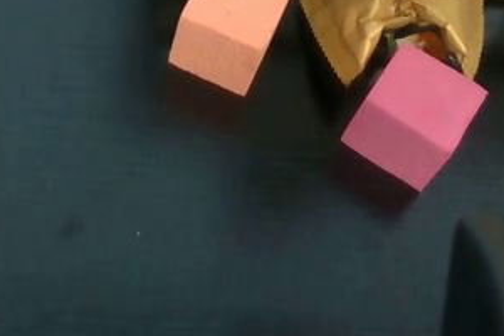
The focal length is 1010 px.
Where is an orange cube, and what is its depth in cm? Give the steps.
Position in the image: (234, 9)
Edges: (185, 7), (267, 44)
Size in pixels = √((267 − 185)² + (44 − 7)²) = 90 px
Physical size ≈ 3.9 cm
Depth = focal length × physical size / size in pixels = 1010 × 3.9 / 90 = 43.8 cm
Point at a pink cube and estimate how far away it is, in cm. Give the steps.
Position in the image: (410, 125)
Edges: (382, 166), (447, 67)
Size in pixels = √((447 − 382)² + (166 − 67)²) = 118 px
Physical size ≈ 5.1 cm
Depth = focal length × physical size / size in pixels = 1010 × 5.1 / 118 = 43.7 cm
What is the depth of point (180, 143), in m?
0.439
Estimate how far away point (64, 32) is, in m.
0.466
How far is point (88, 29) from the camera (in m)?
0.469
